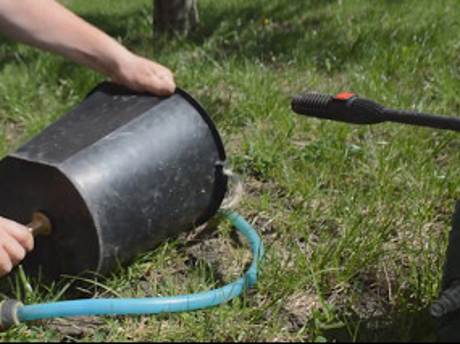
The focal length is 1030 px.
(1) does the black plastic barrel at (113, 180) sit further than 3.1ft away from the lens
[A] No [B] Yes
Solution: [B]
(2) distance camera pixel (175, 105)
[A] 2.8ft [B] 1.5ft [C] 0.9ft [D] 4.9ft
Solution: [D]
(3) Is it more than 1.9ft from the camera to pixel (112, 144)?
[A] No [B] Yes
Solution: [B]
(4) So how far away from us is pixel (97, 194) in this picture?
[A] 2.4ft [B] 4.5ft
Solution: [B]
(5) How far does the camera sit from pixel (367, 165)?
[A] 10.2ft [B] 2.9ft [C] 5.5ft [D] 19.1ft
Solution: [C]
(6) Could you tell me how far apart pixel (175, 105) and the black plastic barrel at (113, 180) really are?
[A] 0.6ft [B] 1.1ft
Solution: [A]
(7) Give the 3D distance separating pixel (367, 165) and pixel (112, 144).
[A] 4.7ft [B] 1.6ft [C] 2.7ft [D] 8.1ft
Solution: [B]
